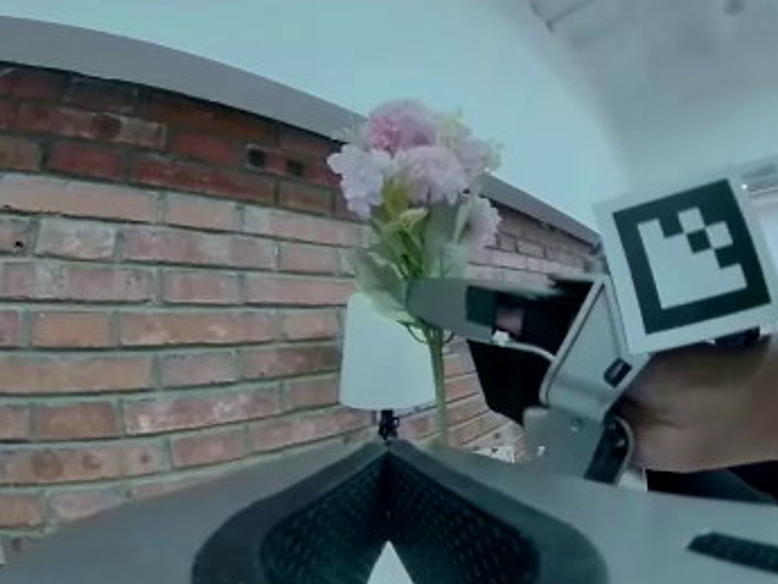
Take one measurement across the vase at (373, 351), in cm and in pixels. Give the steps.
Actual size ~ 13.0 cm
Opposite edges: (343, 351), (429, 351)
Size in pixels = 429 - 343 = 86 px
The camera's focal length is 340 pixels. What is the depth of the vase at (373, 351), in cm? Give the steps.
Depth = focal length * actual size / size in pixels = 340 * 13.0 / 86 = 51.4 cm
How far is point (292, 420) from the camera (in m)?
0.529
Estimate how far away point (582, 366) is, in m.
0.127
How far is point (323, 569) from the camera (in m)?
0.071
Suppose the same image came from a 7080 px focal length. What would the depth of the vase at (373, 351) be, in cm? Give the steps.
Depth = focal length * actual size / size in pixels = 7080 * 13.0 / 86 = 1070.2 cm
